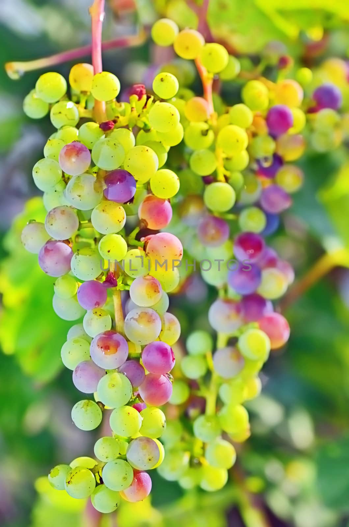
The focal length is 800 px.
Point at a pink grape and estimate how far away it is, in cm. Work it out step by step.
Position in the image: (109, 350)
Opposite edges: (93, 338), (124, 361)
Size in the image = sqrt((124 - 93)^2 + (361 - 338)^2) = 39 px
Real size ≈ 1.3 cm
Distance = focal length * real size / size in the image = 800 * 1.3 / 39 = 26.7 cm
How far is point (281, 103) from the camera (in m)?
0.37
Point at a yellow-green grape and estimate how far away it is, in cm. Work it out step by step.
Position in the image: (141, 163)
Opposite edges: (135, 147), (148, 180)
Size in the image = sqrt((148 - 135)^2 + (180 - 147)^2) = 35 px
Real size ≈ 1.3 cm
Distance = focal length * real size / size in the image = 800 * 1.3 / 35 = 29.7 cm
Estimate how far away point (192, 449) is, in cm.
37.2
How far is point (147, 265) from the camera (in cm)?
28.8
